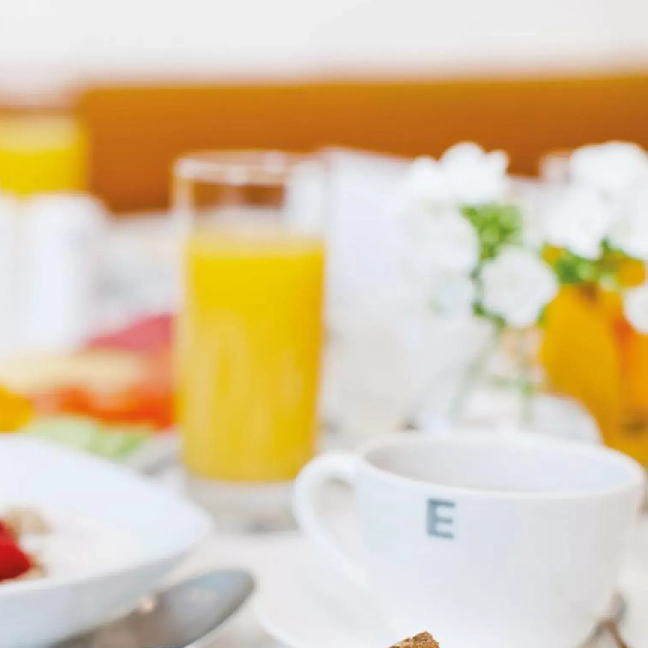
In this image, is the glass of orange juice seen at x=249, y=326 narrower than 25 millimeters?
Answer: No.
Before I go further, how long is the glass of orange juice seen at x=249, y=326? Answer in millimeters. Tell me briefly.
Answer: I'd put the glass of orange juice seen at x=249, y=326 at 159 millimeters.
